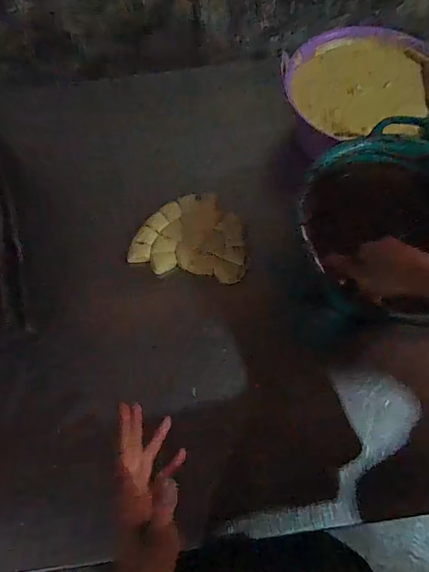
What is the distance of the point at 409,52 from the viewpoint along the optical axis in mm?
637

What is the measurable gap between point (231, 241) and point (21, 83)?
2.838ft

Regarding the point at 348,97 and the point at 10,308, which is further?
the point at 348,97

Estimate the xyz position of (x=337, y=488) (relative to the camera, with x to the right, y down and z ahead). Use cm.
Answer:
(16.9, 27.8, 50.8)

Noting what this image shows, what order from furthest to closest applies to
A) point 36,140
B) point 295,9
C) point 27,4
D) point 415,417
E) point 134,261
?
point 36,140, point 295,9, point 27,4, point 134,261, point 415,417

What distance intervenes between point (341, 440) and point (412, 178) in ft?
1.311

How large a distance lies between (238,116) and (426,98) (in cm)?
68.0

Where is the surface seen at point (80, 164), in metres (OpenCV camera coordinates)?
(-0.454, -0.412, 1.257)

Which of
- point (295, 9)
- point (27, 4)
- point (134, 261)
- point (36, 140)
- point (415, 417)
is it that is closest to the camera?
point (415, 417)

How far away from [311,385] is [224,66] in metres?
0.978

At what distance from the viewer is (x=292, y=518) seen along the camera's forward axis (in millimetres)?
488

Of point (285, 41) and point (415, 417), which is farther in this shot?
point (285, 41)

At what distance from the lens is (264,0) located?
3.296ft

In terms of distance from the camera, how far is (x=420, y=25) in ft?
3.639

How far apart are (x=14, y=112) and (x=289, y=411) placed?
1.123 m

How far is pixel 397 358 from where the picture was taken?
0.539m

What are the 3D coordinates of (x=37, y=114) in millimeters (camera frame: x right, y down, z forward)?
(-529, -515, 1109)

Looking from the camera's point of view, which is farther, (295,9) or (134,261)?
(295,9)

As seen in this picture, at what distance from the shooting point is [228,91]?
1158mm

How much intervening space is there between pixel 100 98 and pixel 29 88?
192 millimetres

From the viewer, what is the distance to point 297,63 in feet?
2.138

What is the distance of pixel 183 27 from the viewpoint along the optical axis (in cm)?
102.9

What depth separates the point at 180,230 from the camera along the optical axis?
63.7cm
